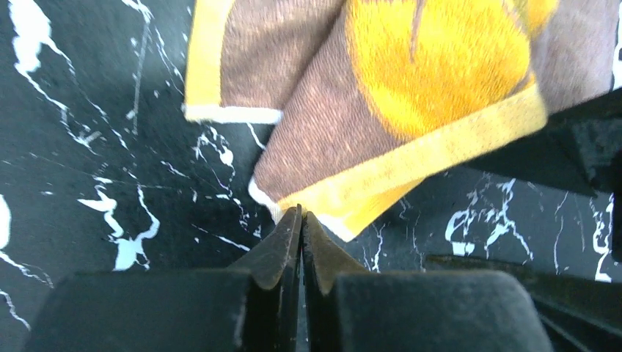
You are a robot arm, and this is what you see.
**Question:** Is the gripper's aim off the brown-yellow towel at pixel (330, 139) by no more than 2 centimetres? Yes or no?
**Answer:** no

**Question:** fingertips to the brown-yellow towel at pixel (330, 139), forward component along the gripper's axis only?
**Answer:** 1.7 centimetres

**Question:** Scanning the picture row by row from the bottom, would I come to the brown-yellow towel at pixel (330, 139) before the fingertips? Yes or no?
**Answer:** no

